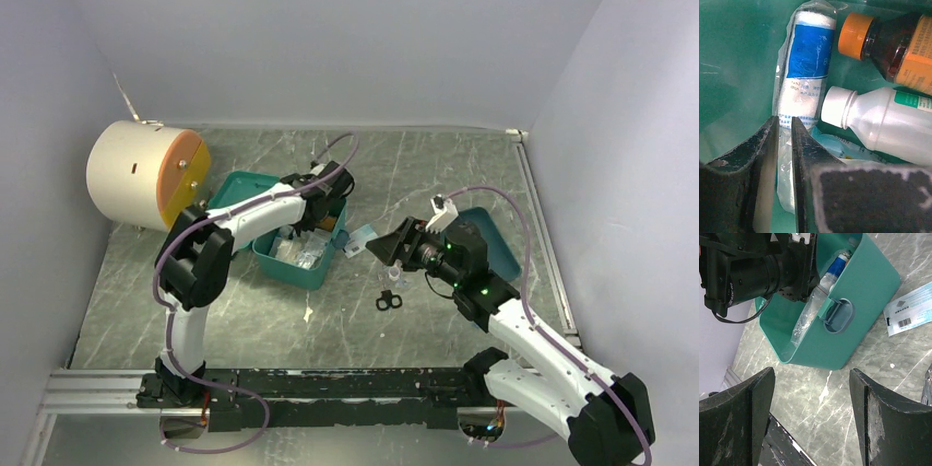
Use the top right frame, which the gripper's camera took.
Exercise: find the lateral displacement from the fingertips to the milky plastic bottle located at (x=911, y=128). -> Around 69 mm right.
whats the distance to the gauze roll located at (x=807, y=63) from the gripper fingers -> Close to 41 mm.
